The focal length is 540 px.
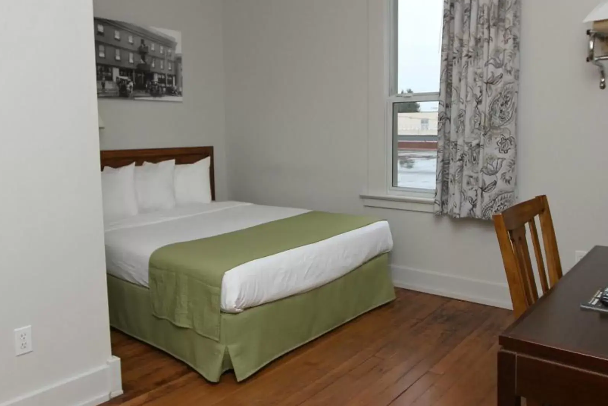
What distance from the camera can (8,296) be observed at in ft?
6.90

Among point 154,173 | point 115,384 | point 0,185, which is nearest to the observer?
point 0,185

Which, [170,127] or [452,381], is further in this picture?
[170,127]

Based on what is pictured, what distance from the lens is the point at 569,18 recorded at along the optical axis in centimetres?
296

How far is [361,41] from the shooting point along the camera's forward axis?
382 cm

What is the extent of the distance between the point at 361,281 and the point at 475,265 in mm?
789

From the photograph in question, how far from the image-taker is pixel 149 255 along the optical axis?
9.29 feet

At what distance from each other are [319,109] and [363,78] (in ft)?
1.51

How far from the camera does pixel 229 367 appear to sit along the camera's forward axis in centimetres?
269

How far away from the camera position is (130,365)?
2.78m

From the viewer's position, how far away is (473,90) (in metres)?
3.26

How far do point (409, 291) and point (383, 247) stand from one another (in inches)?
21.4

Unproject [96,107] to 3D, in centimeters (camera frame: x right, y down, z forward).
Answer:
(-86, -40, 224)

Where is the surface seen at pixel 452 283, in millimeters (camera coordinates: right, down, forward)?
(1008, 537, 3616)

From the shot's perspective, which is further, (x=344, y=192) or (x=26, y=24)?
(x=344, y=192)

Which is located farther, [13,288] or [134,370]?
[134,370]

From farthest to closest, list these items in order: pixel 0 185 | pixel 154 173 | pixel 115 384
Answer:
pixel 154 173 → pixel 115 384 → pixel 0 185

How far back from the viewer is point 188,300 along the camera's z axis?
8.64 ft

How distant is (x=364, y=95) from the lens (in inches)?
152

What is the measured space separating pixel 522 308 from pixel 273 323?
4.61 ft

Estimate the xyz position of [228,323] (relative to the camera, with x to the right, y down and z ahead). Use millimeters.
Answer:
(-344, 555, 2508)

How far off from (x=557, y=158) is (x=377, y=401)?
1.78m

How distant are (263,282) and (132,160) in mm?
1972
